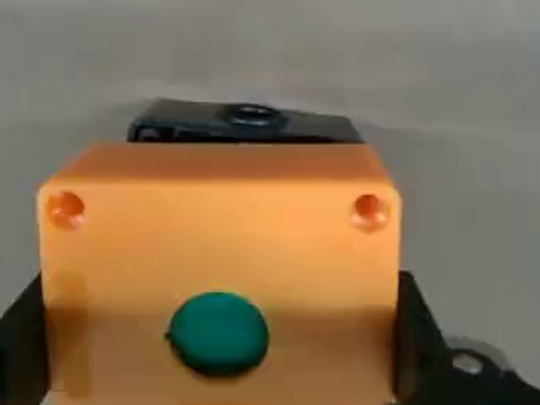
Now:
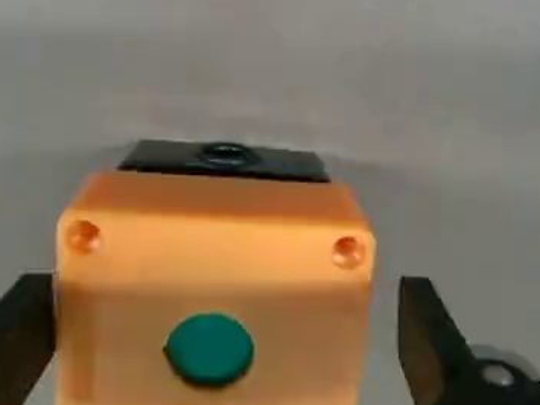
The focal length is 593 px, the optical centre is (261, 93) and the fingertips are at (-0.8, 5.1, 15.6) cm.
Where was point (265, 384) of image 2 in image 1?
[283, 372]
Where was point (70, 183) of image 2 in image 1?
[71, 151]
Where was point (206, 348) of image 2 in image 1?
[214, 333]
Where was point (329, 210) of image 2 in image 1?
[350, 170]
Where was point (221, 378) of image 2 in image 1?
[232, 367]
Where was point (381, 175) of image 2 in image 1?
[418, 143]
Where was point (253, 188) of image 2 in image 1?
[266, 151]
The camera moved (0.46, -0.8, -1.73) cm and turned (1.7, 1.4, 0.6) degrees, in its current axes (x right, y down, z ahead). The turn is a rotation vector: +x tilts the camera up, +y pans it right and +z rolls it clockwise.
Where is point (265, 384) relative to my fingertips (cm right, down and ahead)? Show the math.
Same point in image 1: (283, 372)
Lens distortion: small
Corrected for the turn = (283, 372) rotated by (-1.7, -1.4, -0.6) degrees = (272, 393)
Parallax in y = 393 - 384 = 9 px, too small to triangulate
Depth by eye: about 13.8 cm
Right of the camera = (x - centre x) * depth / focal length = (265 - 261) * 13.8 / 593 = 0.1 cm
Down from the camera = (y - centre y) * depth / focal length = (384 - 93) * 13.8 / 593 = 6.8 cm
Offset = (right, down, depth) - fingertips = (0.1, 6.8, 13.8) - (-0.8, 5.1, 15.6) = (0.9, 1.7, -1.8) cm
Between the fingers? maybe
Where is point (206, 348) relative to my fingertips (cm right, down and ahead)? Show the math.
Same point in image 1: (214, 333)
Lens distortion: small
Corrected for the turn = (214, 333) rotated by (-1.7, -1.4, -0.6) degrees = (201, 355)
Parallax in y = 355 - 348 = 7 px, too small to triangulate
Depth by eye: about 13.6 cm
Right of the camera = (x - centre x) * depth / focal length = (206 - 261) * 13.6 / 593 = -1.3 cm
Down from the camera = (y - centre y) * depth / focal length = (348 - 93) * 13.6 / 593 = 5.8 cm
Offset = (right, down, depth) - fingertips = (-1.3, 5.8, 13.6) - (-0.8, 5.1, 15.6) = (-0.5, 0.7, -2.0) cm
Between the fingers? yes
